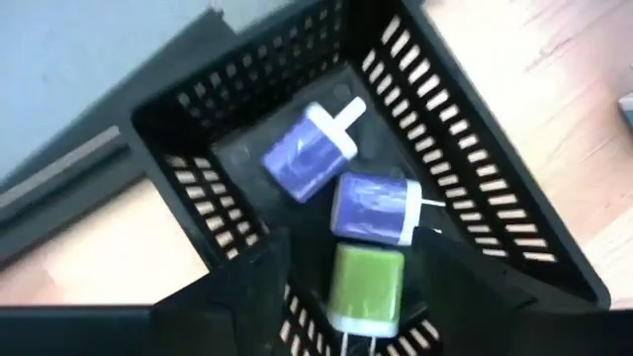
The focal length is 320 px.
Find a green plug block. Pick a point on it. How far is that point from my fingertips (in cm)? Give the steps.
Where the fingertips would meet: pixel (348, 238), depth ≈ 11.0 cm
Green plug block: pixel (366, 287), depth ≈ 12.3 cm
Forward = object depth − fingertip depth = 12.3 − 11.0 = 1.3 cm
Right of the fingertips ≈ 0.8 cm
Down from the fingertips ≈ 2.1 cm
Total distance = √(forward² + right² + down²) = √(1.3² + 0.8² + 2.1²) = 2.6 cm
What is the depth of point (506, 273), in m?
0.072
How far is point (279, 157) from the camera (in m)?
0.125
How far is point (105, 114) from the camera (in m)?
0.145
